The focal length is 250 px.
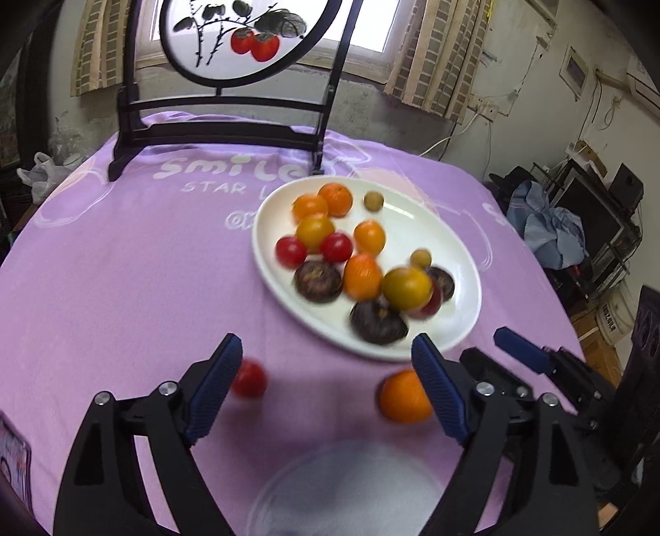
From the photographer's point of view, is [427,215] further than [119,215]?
Yes

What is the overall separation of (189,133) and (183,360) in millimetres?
359

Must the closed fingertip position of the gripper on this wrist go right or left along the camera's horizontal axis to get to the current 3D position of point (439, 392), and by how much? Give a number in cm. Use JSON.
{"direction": "right", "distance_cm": 4.3}

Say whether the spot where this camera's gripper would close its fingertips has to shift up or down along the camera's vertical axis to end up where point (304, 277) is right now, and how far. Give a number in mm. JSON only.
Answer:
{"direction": "up", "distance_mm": 30}

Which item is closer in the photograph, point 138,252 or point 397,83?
point 138,252

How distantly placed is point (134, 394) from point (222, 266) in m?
0.143

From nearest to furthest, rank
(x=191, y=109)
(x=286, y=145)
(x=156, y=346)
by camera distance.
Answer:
(x=156, y=346) < (x=286, y=145) < (x=191, y=109)

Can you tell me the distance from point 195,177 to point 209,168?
0.029 metres

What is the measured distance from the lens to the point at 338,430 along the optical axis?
159 millimetres

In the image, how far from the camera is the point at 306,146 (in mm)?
374

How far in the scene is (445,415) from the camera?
72 mm

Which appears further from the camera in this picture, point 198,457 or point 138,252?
point 138,252

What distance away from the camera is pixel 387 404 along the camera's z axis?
0.531 ft

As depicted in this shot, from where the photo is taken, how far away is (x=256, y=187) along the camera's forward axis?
31.3 centimetres

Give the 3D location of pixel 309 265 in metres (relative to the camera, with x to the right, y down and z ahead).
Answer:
(-0.014, -0.005, 0.219)

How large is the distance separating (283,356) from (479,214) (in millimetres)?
442

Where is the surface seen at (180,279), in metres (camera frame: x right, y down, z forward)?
(-0.134, 0.007, 0.207)

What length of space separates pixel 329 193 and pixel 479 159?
1.166 m

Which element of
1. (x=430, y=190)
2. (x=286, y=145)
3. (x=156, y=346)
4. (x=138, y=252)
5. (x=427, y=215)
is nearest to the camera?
(x=156, y=346)

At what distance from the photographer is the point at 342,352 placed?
7.97 inches

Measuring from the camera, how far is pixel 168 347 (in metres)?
0.166

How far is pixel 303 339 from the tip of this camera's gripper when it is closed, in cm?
7.7

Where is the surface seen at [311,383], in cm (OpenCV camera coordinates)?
(-1.1, 8.5, 17.9)

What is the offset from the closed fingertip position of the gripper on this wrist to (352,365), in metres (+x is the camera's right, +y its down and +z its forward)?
(0.022, 0.042, 0.066)

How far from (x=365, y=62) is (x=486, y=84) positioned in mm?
568

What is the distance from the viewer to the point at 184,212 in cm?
25.9

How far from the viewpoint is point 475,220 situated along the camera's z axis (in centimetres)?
39.8
